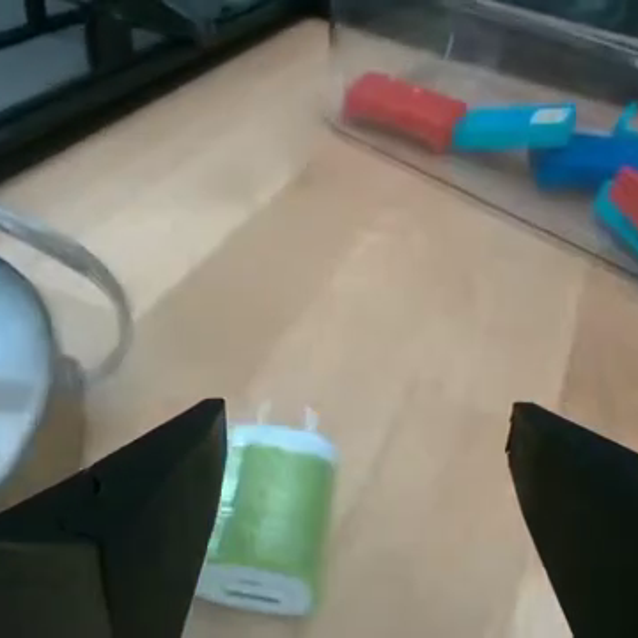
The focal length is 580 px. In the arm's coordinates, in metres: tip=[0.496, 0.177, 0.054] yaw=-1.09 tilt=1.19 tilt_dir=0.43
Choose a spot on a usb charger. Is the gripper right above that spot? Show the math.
Usb charger: at (268, 514)
Going straight down, the gripper lands at: (337, 518)
Error right in the image ~ -0.016 m
Error up in the image ~ -0.003 m
Image right, in the arm's axes = (cos(yaw), sin(yaw)) = (cos(-1.09), sin(-1.09)) = (0.462, -0.887)
Image up, in the arm's axes = (-sin(yaw), cos(yaw)) = (0.887, 0.462)
Move = error right * image right + error up * image up = -0.016 * (0.462, -0.887) + (-0.003) * (0.887, 0.462) = (-0.010, 0.013) m
New position = tip + move = (0.496, 0.177) + (-0.010, 0.013) = (0.486, 0.190) m
Distance to move = sqrt((-0.010)**2 + 0.013**2) = 0.016 m
Lined up (within 0.02 m)? 0.016 < 0.02, so yes
